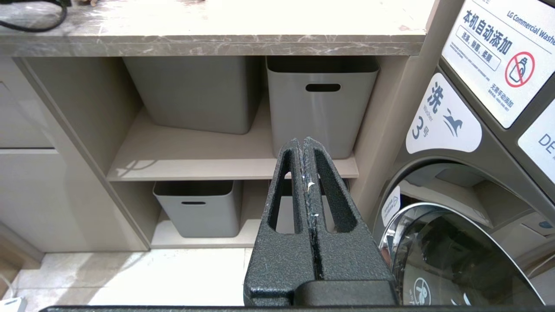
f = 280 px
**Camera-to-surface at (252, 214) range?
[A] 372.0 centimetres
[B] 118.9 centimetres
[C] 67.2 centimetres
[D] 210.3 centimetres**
B

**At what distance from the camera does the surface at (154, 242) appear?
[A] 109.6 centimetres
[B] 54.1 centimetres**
A

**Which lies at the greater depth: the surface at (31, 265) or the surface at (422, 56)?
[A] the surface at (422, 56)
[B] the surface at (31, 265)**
B

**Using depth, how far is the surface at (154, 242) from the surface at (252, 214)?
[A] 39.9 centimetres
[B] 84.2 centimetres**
A

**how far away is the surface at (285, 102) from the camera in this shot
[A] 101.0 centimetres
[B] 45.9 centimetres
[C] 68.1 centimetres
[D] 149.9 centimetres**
C

